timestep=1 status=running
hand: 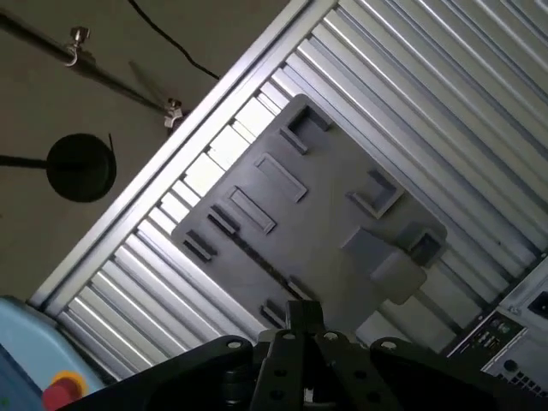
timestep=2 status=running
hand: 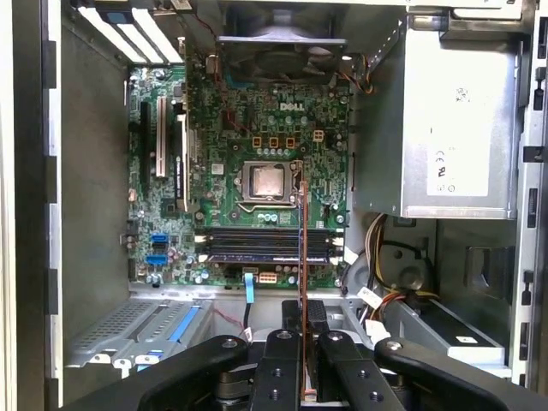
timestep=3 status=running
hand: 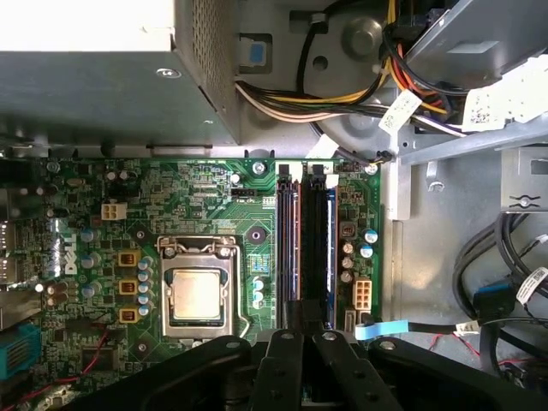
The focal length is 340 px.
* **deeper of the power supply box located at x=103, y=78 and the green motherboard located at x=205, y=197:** the green motherboard
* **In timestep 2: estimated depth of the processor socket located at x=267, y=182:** 37.4 cm
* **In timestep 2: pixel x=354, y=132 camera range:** 38.3 cm
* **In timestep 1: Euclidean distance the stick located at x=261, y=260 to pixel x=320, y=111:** 15.9 cm
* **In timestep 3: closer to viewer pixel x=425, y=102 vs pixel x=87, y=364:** pixel x=425, y=102
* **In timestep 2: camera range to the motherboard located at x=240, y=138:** 37.7 cm
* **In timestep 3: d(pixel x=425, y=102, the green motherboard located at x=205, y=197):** 14.3 cm
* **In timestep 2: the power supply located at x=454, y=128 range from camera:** 23.4 cm
